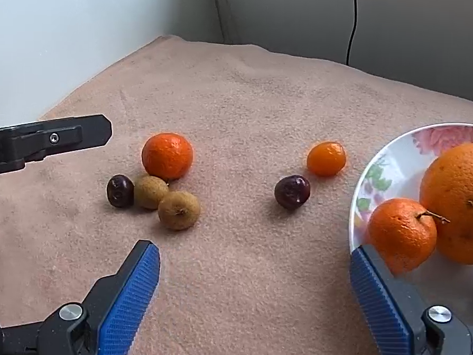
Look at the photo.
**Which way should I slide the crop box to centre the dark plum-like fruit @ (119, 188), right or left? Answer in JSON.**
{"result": "left"}

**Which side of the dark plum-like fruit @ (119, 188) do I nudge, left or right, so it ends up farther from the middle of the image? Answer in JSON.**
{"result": "right"}

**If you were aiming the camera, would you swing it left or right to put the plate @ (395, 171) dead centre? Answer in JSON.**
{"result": "right"}

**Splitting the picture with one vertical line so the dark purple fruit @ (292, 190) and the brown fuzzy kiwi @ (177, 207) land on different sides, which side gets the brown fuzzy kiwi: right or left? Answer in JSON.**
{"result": "left"}

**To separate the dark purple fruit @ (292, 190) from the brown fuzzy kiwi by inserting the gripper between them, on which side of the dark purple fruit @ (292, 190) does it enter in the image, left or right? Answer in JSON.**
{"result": "left"}

